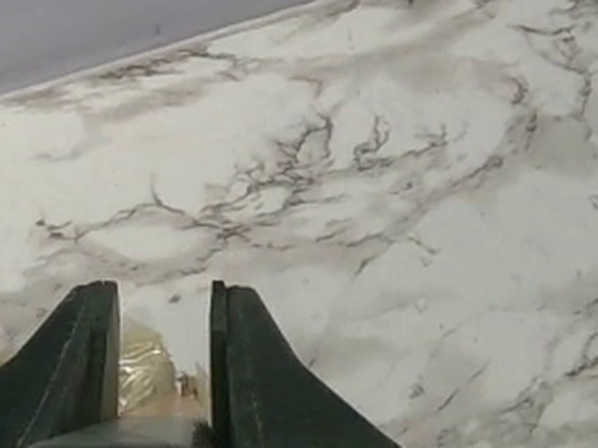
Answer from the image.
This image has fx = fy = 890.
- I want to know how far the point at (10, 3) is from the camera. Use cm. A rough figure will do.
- Around 41 cm
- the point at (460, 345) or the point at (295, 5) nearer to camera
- The point at (460, 345)
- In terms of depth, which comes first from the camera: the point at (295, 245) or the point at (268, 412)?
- The point at (268, 412)
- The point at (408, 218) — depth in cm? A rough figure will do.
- Around 41 cm
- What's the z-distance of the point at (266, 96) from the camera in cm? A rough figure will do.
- Around 44 cm
